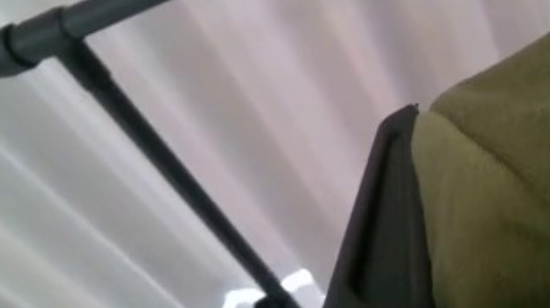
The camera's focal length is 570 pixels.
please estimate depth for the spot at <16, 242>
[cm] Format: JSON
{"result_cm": 154}
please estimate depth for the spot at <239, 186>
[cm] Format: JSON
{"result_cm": 138}
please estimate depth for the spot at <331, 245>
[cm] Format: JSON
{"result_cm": 149}
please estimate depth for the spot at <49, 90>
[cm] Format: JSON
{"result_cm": 129}
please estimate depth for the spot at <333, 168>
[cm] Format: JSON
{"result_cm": 135}
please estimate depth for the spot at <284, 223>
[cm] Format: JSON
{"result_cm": 145}
